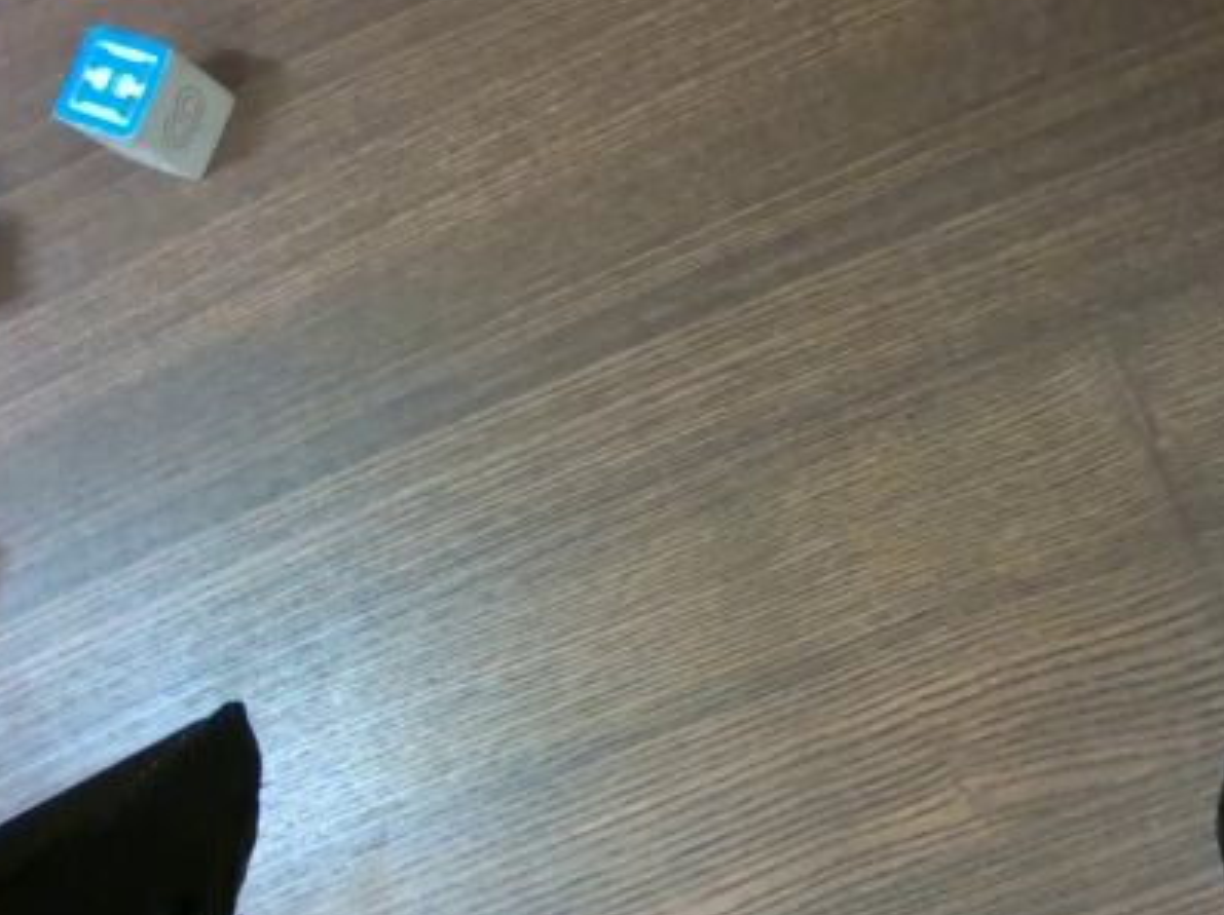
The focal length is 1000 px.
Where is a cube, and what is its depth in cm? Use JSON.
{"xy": [143, 100], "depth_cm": 28.6}
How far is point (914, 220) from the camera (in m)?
0.276
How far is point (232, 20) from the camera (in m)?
0.324
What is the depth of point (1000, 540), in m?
0.255
